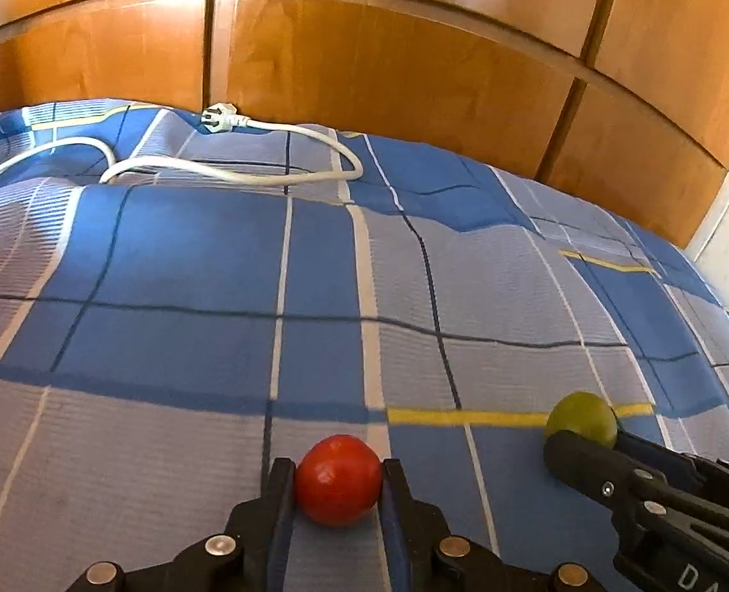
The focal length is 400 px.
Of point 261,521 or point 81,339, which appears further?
point 81,339

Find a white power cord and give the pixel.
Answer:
[252,179]

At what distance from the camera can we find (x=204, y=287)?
0.171m

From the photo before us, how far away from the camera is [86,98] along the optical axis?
0.297m

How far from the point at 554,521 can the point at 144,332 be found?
18.4 cm

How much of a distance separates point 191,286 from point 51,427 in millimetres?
90

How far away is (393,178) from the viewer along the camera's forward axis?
0.310 meters

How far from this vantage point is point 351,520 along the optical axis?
98 millimetres

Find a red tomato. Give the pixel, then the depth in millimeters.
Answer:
(338, 479), 97 millimeters

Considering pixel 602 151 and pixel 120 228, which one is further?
pixel 602 151

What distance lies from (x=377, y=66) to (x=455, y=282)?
0.256 meters

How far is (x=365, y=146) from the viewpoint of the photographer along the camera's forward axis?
0.348 m

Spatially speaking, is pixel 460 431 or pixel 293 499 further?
pixel 460 431

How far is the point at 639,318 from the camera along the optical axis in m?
0.257

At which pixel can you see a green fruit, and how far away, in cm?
(581, 417), 13.5 cm

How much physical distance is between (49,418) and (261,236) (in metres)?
0.134

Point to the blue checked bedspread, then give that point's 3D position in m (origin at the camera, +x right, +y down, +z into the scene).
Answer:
[184,318], at (-0.077, 0.008, 0.158)

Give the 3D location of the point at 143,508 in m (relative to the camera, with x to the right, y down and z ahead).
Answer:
(-0.068, 0.063, 0.094)

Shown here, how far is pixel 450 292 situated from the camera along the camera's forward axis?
0.686 ft

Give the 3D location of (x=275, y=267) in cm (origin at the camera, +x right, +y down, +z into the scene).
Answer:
(-4.3, -1.4, 18.9)

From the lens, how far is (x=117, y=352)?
0.136 metres
